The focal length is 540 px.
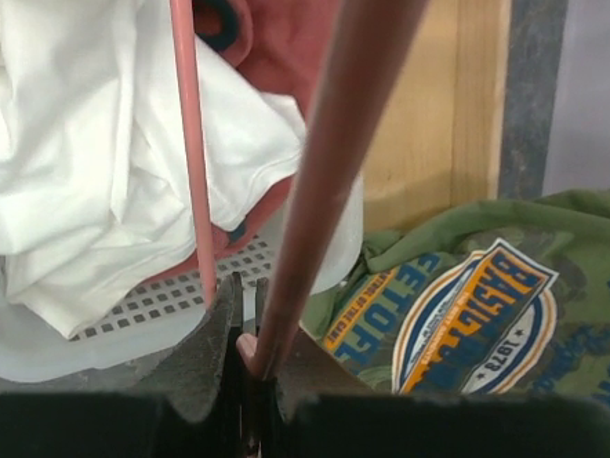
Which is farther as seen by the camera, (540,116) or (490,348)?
(540,116)

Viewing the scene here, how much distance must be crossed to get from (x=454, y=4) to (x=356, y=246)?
11.12 inches

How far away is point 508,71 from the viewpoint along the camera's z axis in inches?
23.73

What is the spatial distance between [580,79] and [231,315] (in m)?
0.657

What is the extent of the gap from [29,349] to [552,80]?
61.6cm

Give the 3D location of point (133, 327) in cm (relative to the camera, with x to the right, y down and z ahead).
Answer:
(-10.7, 6.2, 32.9)

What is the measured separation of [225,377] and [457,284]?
16.05 inches

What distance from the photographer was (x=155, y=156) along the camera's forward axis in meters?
0.276

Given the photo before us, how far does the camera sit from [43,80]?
0.759 ft

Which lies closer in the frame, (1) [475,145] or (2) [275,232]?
(2) [275,232]

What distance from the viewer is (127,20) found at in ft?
0.810

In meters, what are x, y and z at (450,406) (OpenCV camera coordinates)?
(0.009, 0.011, 0.036)

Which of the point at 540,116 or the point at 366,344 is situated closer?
the point at 366,344

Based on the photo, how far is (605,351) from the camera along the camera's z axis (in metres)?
0.399

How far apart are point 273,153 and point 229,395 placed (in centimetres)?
24.8

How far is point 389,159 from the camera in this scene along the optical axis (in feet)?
1.752

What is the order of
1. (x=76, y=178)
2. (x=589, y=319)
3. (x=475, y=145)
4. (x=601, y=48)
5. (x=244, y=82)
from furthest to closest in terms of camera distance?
(x=601, y=48) > (x=475, y=145) > (x=589, y=319) > (x=244, y=82) > (x=76, y=178)

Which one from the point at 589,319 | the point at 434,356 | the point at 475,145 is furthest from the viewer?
the point at 475,145

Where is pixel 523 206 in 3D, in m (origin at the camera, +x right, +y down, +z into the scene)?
(0.193, -0.020, 0.494)

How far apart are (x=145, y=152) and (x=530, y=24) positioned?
0.500 meters

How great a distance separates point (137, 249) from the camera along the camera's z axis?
1.011 ft

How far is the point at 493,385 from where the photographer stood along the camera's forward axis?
41.8 centimetres

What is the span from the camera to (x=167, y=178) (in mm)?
283
